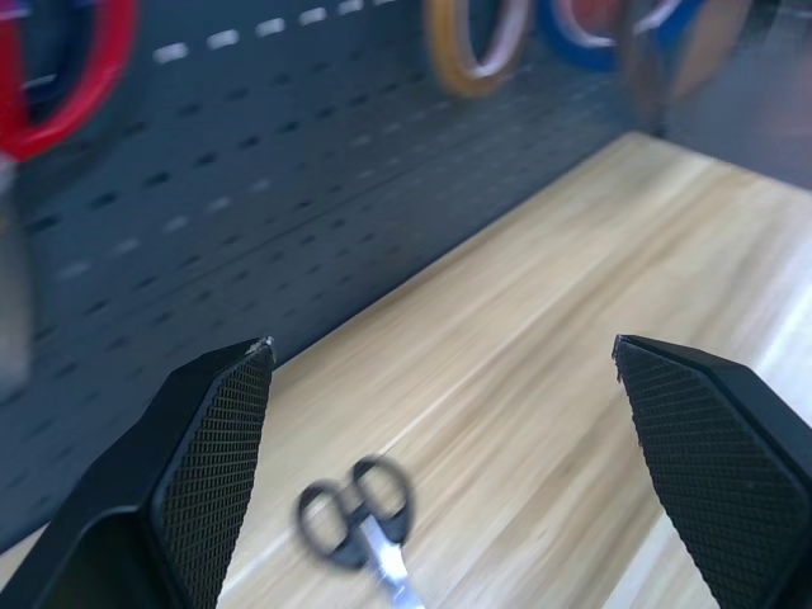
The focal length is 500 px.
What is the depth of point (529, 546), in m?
0.26
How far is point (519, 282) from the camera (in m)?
0.41
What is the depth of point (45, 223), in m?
0.19
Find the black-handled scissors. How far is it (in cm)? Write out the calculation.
Position in the image: (373, 539)
Endpoints: (303, 541), (409, 531)
Size in pixels = √((409 − 303)² + (541 − 531)²) = 106 px
Real size ≈ 5.6 cm
Depth = focal length × real size ÷ size in pixels = 500 × 5.6 ÷ 106 = 26.4 cm
